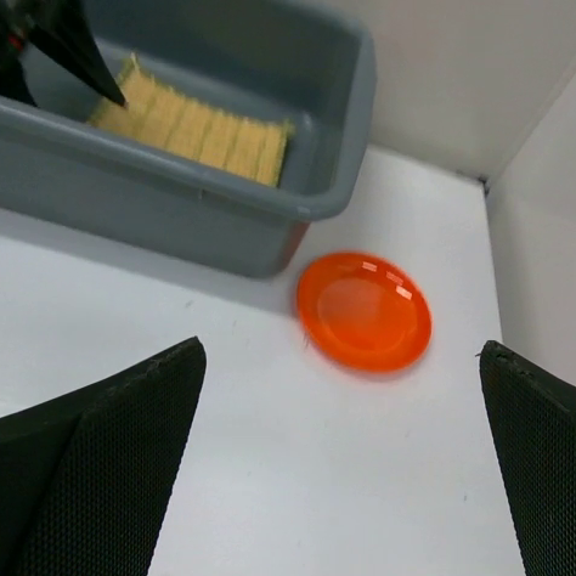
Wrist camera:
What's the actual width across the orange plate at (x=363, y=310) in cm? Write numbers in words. fifteen centimetres
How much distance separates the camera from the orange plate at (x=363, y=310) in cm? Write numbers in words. fifty-one centimetres
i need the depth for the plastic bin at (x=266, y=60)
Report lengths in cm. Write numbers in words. sixty-two centimetres
